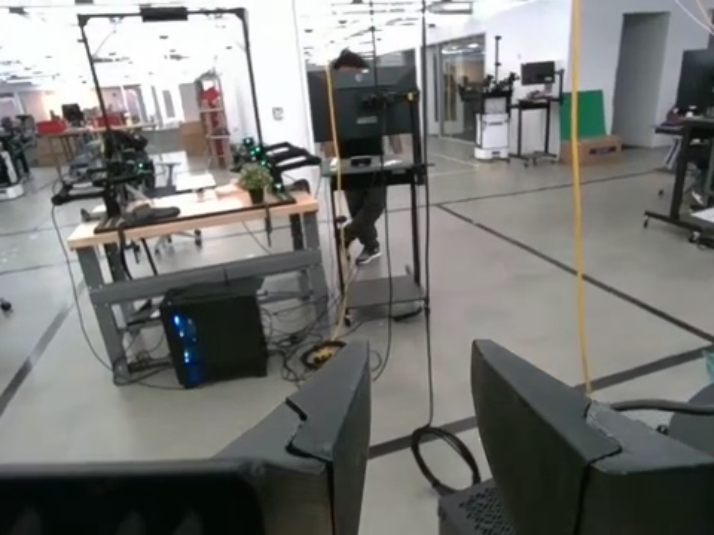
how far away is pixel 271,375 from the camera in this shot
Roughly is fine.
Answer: 2.6 m
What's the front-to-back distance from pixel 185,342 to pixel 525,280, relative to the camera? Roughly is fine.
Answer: 1.1 m
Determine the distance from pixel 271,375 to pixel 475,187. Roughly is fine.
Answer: 4.0 m
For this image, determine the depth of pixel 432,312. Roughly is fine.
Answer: 3.2 m
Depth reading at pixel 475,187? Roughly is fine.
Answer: 5.8 m
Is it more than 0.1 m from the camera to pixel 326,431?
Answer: no
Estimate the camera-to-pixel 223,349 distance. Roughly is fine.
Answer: 2.5 m
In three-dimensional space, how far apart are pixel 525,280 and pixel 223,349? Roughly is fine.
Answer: 2.3 m
